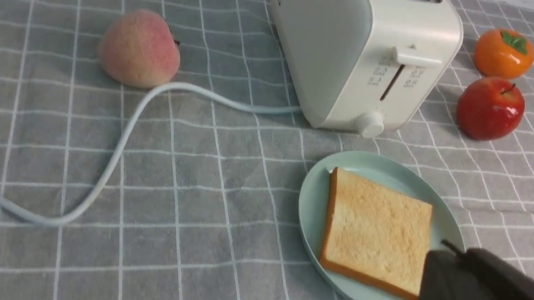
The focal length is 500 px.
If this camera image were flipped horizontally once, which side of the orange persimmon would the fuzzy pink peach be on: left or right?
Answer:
right
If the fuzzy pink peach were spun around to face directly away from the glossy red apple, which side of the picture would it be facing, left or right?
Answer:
left
